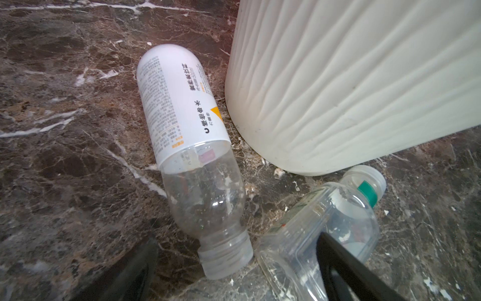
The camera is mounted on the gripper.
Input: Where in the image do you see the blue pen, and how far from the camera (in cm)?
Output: The camera can't see the blue pen from here.
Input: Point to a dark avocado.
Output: I can't find the dark avocado in this picture.
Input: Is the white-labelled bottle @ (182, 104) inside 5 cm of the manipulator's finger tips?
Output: no
